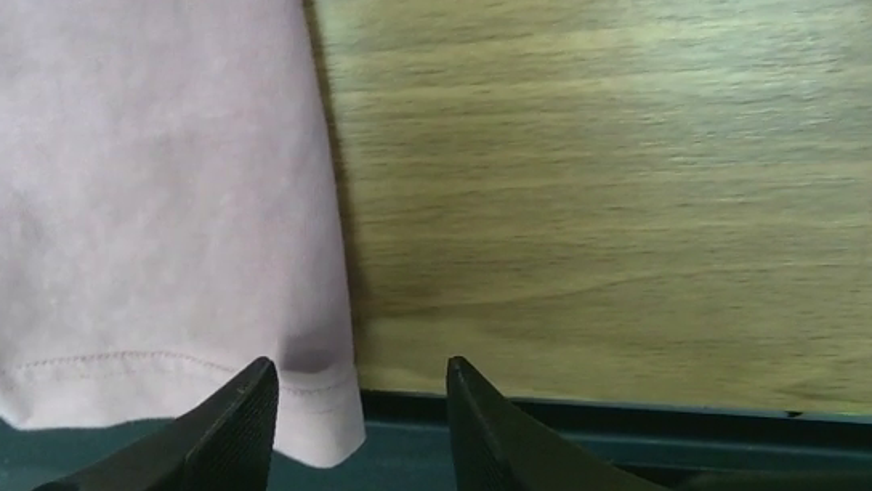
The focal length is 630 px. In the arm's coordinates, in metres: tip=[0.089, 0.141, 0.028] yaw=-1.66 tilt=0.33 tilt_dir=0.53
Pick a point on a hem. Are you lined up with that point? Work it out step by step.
Hem: pixel (108, 360)
Going straight down, the gripper lands at: (374, 325)
Gap right in the image ≈ -0.073 m
Gap up in the image ≈ -0.013 m
Image right, in the arm's axes = (cos(yaw), sin(yaw)) = (cos(-1.66), sin(-1.66)) = (-0.089, -0.996)
Image up, in the arm's axes = (-sin(yaw), cos(yaw)) = (0.996, -0.089)
Move = gap right × image right + gap up × image up = -0.073 × (-0.089, -0.996) + (-0.013) × (0.996, -0.089) = (-0.006, 0.074) m
New position = tip + move = (0.089, 0.141) + (-0.006, 0.074) = (0.083, 0.215) m
Distance to move = √((-0.006)² + 0.074²) = 0.074 m
Lined up (within 0.02 m)? 0.074 ≥ 0.02, so no
